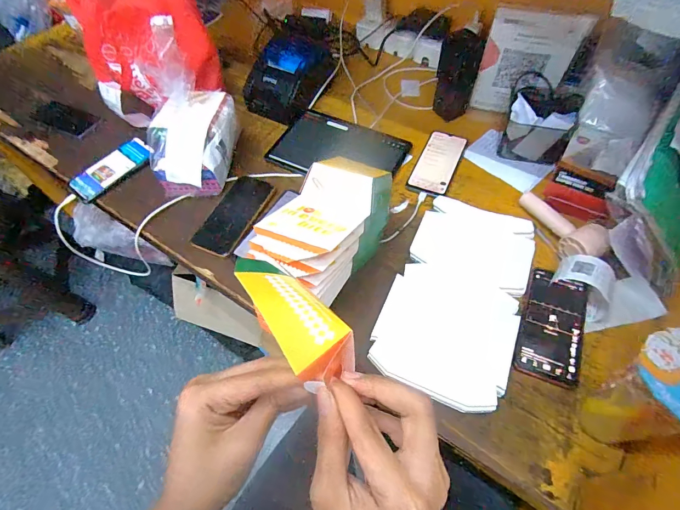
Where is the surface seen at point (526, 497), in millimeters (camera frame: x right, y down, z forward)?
(214, 277, 416)

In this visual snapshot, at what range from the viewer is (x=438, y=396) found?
1.543 ft

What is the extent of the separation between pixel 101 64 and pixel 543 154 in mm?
865

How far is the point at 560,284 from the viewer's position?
0.54 m

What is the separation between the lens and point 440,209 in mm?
630

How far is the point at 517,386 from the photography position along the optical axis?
0.47 meters

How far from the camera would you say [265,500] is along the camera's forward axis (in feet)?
1.05

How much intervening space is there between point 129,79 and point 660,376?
0.93 metres

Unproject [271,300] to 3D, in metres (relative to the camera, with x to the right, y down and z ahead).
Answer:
(-0.049, 0.033, 0.263)

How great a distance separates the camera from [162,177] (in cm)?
65.6

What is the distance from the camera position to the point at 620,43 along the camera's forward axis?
0.56 m

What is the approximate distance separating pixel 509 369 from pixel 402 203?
31.6 cm

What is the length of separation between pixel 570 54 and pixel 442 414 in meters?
0.62

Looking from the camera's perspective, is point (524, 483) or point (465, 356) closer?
point (524, 483)

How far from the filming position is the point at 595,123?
24.30 inches

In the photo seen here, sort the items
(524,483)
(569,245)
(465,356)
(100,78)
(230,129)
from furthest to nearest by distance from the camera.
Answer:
(100,78) → (230,129) → (569,245) → (465,356) → (524,483)

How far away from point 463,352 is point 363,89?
24.42 inches

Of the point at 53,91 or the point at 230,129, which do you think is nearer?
the point at 230,129

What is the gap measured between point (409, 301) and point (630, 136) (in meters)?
0.42

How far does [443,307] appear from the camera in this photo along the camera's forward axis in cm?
54.3

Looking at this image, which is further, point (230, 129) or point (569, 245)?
point (230, 129)

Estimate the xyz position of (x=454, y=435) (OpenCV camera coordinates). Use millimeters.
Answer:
(144, 228, 459)

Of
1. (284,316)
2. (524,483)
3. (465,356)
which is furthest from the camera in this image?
(465,356)
